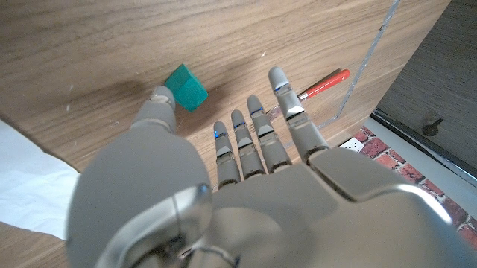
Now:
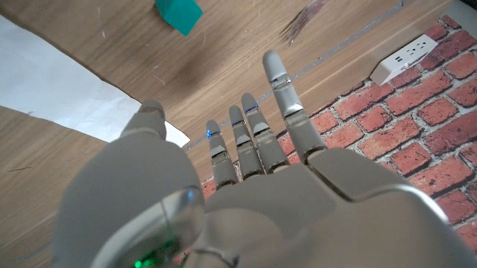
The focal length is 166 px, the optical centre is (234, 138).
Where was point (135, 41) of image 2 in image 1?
[104, 117]
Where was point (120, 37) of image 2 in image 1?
[87, 112]
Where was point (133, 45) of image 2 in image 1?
[100, 120]
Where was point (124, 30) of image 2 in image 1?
[94, 107]
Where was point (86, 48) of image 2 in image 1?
[37, 118]
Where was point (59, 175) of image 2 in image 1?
out of view
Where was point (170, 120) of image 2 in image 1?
hidden
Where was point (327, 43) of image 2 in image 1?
[288, 136]
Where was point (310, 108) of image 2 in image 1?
hidden
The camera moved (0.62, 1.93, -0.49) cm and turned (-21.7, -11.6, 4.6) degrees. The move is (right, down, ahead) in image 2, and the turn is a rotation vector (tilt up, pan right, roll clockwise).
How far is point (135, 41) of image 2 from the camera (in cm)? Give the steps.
Match in image 1: (104, 117)
Lens distortion: small, but non-square pixels can throw off triangulation
Depth by eye ≈ 16.5 cm
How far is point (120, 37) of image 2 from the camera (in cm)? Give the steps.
Match in image 1: (87, 112)
Lens distortion: small, but non-square pixels can throw off triangulation
Depth by eye ≈ 15.7 cm
